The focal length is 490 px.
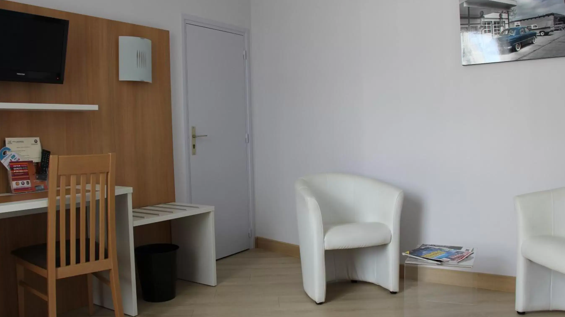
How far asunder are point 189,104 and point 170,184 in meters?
0.69

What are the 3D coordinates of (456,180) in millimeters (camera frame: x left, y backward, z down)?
(-1227, -3497, 157)

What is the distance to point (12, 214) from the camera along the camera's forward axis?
2.59 meters

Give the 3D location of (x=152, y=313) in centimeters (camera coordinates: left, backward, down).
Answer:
(82, -309, 97)

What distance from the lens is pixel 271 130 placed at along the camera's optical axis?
4592 mm

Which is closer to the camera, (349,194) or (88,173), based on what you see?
(88,173)

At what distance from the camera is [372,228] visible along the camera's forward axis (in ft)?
10.7

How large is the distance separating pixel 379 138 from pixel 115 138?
6.45ft

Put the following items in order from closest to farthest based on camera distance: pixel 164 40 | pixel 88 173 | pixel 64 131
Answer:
pixel 88 173
pixel 64 131
pixel 164 40

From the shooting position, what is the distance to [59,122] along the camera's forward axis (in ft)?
10.2

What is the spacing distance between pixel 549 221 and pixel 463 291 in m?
0.64

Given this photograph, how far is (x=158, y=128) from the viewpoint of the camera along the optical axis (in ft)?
12.3

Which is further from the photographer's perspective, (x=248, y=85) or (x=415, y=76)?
(x=248, y=85)

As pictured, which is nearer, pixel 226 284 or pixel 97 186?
pixel 97 186

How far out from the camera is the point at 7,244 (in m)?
2.83

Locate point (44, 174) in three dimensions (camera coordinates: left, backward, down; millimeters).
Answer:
(1424, -2944, 93)

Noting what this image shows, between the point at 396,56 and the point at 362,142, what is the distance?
718mm

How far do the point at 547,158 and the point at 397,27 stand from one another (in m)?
1.39

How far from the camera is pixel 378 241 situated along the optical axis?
324 centimetres

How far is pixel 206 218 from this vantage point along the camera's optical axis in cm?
356

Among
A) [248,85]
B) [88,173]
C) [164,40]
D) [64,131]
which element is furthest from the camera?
[248,85]

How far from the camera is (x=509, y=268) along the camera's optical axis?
10.9ft

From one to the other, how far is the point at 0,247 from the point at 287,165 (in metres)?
2.40
